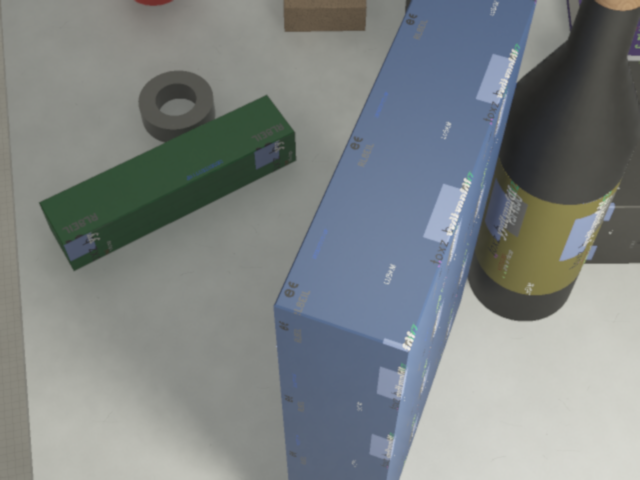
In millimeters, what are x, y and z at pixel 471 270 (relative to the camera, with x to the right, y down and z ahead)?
(106, 21, 718)

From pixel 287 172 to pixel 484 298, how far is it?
18.1 centimetres

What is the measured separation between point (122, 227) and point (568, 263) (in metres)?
0.31

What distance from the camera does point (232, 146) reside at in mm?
748

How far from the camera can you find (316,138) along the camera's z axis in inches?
31.44

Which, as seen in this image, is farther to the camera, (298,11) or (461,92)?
(298,11)

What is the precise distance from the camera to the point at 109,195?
726mm

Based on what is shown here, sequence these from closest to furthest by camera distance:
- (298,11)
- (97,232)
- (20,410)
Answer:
(97,232), (298,11), (20,410)

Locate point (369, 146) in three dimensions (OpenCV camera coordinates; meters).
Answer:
(0.021, -0.039, 0.425)

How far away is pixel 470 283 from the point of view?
0.73 m

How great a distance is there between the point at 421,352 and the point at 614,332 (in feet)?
0.99

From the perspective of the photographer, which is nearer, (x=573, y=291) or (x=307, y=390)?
(x=307, y=390)

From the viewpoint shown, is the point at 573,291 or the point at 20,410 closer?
the point at 573,291

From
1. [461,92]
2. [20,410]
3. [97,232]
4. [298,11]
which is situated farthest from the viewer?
[20,410]

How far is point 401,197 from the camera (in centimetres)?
41.2

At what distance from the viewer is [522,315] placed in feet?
2.32

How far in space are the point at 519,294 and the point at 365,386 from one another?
290mm

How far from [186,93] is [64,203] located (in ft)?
0.48

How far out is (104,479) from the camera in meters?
0.66

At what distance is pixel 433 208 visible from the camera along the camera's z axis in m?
0.41

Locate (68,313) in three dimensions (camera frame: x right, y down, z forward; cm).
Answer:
(-17.7, 5.2, 72.0)

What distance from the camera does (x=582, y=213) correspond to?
1.960 feet

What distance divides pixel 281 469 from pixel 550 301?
213 millimetres
